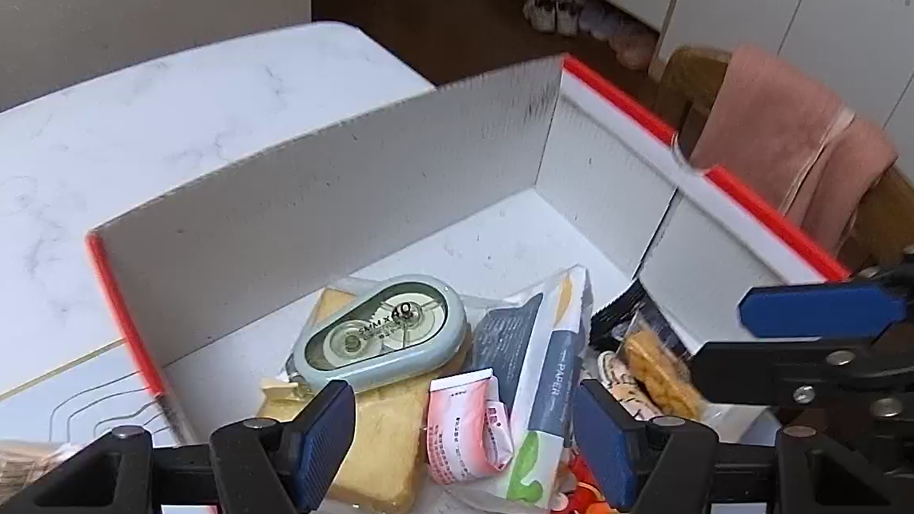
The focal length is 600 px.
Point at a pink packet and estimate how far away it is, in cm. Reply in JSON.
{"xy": [469, 430], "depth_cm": 23.5}
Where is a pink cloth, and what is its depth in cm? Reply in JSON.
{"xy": [780, 129], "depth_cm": 54.5}
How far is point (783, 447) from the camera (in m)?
0.087
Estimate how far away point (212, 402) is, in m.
0.283
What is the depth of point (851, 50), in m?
1.403
